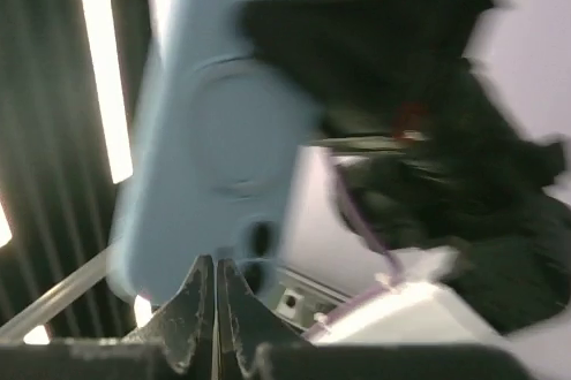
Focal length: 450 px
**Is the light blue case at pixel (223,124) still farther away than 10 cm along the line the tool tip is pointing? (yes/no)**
no

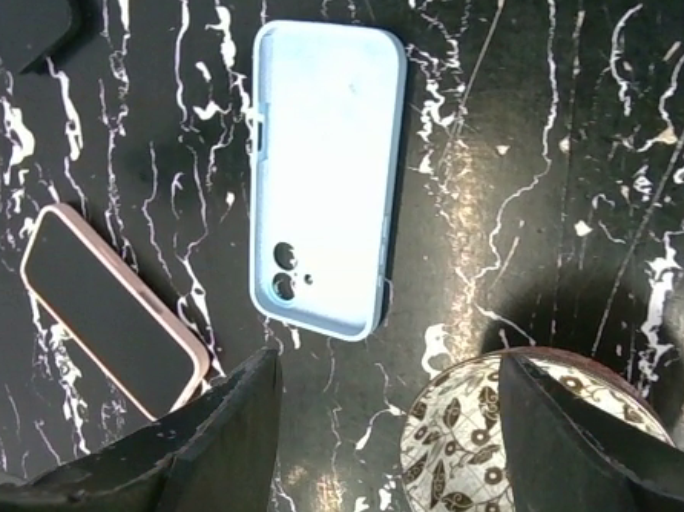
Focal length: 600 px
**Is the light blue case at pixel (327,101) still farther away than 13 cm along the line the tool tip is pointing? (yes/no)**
yes

